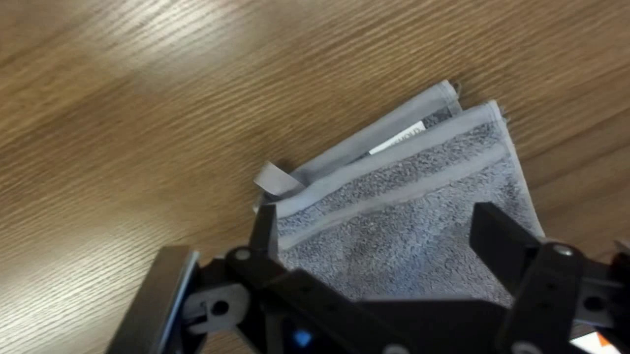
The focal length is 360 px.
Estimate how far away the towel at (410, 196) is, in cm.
24.1
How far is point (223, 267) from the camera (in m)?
0.112
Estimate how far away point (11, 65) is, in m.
0.248
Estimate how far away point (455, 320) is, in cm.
8.9
